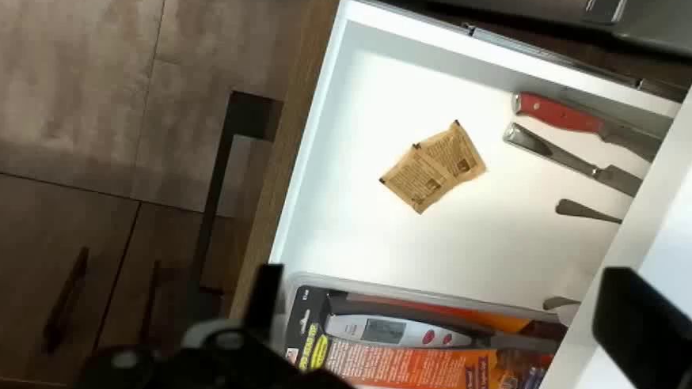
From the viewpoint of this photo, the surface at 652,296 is 13.8 centimeters away.
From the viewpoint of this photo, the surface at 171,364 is 11.3 centimeters away.
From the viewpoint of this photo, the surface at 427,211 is 58.3 centimeters away.
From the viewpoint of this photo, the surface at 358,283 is 59.3 centimeters away.
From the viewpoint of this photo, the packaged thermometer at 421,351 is 61.0 centimeters away.
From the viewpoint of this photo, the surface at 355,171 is 55.2 centimeters away.
